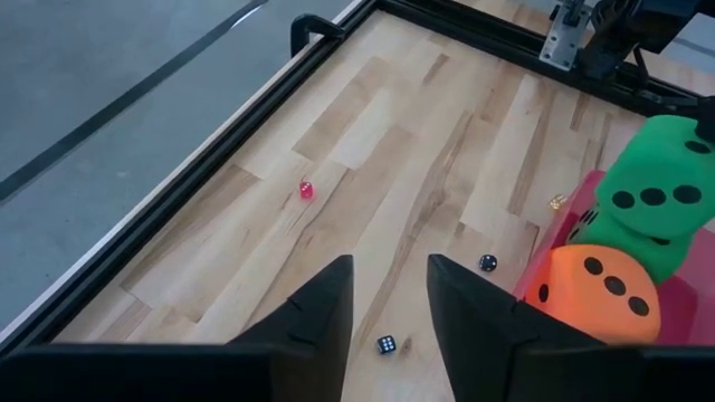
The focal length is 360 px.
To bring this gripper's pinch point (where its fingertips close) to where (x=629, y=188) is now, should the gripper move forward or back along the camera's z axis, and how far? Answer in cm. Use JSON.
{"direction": "forward", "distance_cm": 18.7}

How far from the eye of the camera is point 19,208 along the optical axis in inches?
50.12

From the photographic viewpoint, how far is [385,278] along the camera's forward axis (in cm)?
37.2

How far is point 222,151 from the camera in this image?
0.418 metres

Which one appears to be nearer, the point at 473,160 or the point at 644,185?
the point at 644,185

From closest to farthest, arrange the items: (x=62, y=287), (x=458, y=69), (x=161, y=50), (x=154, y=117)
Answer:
(x=62, y=287) < (x=458, y=69) < (x=154, y=117) < (x=161, y=50)

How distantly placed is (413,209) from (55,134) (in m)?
1.687

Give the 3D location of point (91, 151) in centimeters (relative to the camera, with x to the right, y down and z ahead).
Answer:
(-107.3, -21.2, 142.5)

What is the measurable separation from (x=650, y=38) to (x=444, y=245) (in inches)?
15.71

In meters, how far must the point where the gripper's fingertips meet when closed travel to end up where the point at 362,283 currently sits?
0.265

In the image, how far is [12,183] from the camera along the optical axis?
132.1 cm

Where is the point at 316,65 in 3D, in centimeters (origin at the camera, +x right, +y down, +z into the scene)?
(-6.4, -20.2, 52.4)

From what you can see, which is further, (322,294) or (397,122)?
(397,122)

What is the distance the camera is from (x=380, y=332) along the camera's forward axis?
34.4cm

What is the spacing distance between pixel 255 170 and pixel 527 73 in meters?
0.445

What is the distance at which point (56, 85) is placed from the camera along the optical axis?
5.217 feet

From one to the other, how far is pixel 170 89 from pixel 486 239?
1.685 m

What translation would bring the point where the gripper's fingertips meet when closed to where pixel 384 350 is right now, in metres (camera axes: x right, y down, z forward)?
(0.012, 0.112, 0.216)

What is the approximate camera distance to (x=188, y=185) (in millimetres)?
388

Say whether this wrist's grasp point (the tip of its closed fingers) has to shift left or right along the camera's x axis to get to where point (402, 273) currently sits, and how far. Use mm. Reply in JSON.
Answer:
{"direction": "right", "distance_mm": 34}

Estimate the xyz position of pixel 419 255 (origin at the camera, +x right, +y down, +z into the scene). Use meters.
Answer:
(0.063, 0.054, 0.390)

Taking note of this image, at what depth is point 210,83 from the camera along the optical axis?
167.8 cm

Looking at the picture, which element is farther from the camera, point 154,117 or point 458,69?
point 154,117

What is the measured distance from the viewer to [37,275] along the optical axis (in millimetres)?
1156

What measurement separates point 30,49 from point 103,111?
578 millimetres

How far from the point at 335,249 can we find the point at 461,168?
0.195 meters

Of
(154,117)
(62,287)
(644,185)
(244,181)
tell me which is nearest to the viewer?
(644,185)
